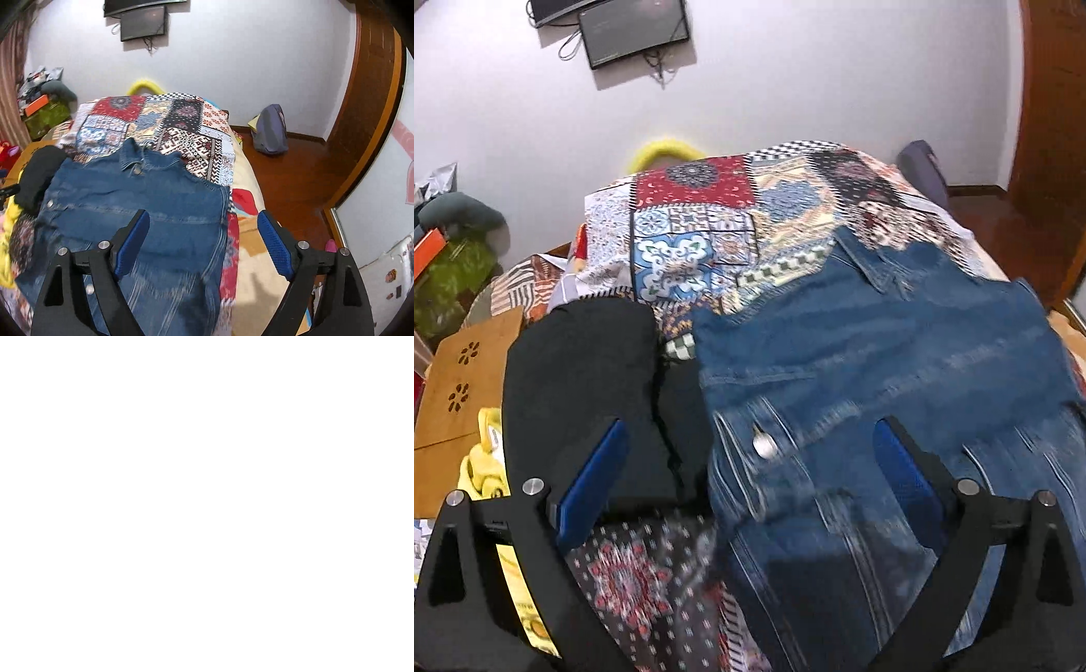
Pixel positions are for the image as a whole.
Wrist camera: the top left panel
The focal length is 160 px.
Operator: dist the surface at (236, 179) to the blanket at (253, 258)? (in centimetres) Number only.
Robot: 27.1
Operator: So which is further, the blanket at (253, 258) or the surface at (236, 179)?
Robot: surface at (236, 179)
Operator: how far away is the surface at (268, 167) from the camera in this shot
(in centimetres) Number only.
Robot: 125.2
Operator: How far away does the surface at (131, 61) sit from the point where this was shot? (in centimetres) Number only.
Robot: 108.7
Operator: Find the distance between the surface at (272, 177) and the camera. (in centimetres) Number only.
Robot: 116.8
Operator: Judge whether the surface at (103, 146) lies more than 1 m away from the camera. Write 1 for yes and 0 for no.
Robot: 0
